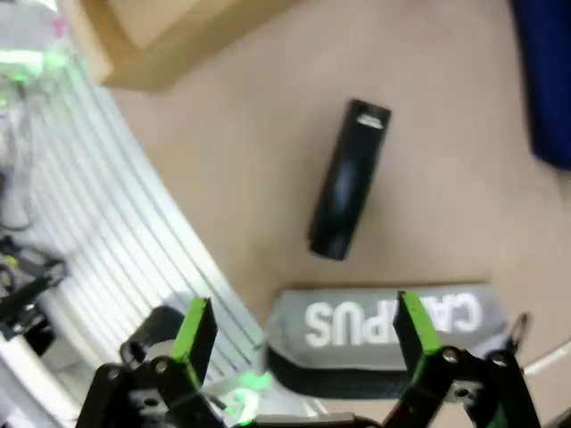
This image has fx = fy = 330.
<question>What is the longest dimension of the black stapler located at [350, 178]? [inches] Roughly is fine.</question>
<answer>4</answer>
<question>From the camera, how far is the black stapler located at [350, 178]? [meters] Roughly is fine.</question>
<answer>0.21</answer>
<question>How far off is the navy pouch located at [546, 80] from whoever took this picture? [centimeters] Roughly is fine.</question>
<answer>18</answer>
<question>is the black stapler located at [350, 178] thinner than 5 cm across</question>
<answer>Yes.</answer>
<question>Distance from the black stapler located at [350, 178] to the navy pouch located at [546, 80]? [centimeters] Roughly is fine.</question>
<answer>19</answer>
